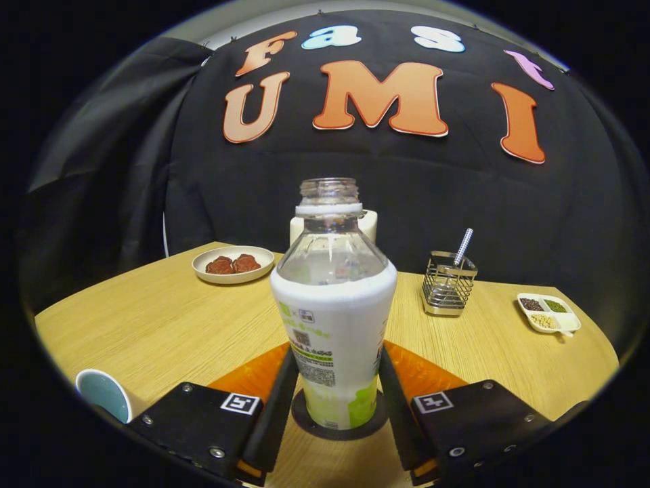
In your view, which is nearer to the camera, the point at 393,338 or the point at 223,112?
the point at 393,338

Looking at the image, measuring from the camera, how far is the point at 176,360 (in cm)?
18.0

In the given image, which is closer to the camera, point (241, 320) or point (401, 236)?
point (241, 320)

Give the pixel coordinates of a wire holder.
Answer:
(448,283)

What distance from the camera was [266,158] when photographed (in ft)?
1.936

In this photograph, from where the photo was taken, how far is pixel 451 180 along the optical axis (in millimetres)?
423

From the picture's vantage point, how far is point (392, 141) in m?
0.451

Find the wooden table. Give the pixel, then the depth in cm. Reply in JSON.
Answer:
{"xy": [170, 325], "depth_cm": 23.7}

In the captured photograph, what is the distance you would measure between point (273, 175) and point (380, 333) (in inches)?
23.40

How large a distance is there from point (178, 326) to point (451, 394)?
1.049ft

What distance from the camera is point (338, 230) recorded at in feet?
0.315

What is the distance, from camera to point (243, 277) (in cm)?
37.6

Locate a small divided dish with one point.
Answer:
(548, 312)

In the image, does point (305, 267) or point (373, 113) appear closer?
point (305, 267)

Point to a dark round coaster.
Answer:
(340, 434)

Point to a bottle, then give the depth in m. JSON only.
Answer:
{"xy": [333, 318], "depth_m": 0.083}

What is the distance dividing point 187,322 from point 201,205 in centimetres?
64.8

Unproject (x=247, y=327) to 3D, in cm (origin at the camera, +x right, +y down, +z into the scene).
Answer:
(-10.2, 12.1, 25.6)

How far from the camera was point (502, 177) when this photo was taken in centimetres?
36.9

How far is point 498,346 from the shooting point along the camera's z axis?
0.615 feet

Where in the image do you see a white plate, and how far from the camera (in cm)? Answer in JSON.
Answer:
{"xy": [233, 263], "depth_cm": 43.8}

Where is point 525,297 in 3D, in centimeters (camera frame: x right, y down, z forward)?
(35.0, 10.5, 25.7)

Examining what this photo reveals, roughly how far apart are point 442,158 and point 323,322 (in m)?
0.499
